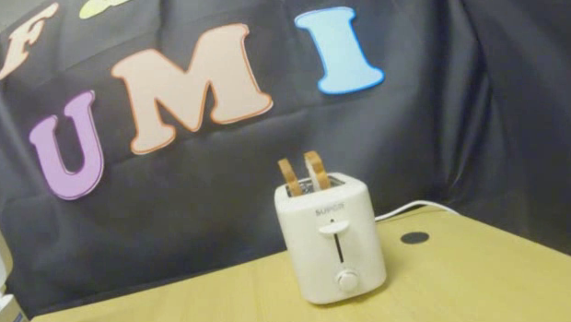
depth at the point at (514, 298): 0.241 meters
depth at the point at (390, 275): 0.399 meters
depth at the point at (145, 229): 0.682 meters
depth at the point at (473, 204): 0.681 meters
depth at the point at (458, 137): 0.681 meters
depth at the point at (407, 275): 0.384 meters
